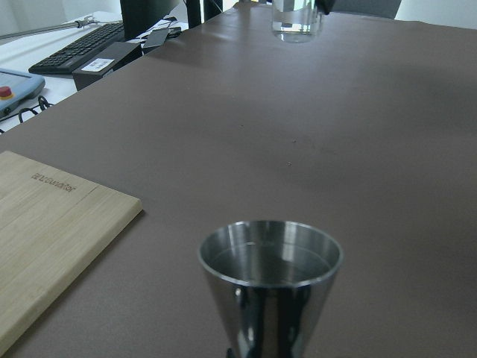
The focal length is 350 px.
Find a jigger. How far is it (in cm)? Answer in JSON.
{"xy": [270, 270], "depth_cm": 15.3}
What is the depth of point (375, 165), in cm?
49.5
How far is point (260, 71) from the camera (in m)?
0.753
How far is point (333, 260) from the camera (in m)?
0.141
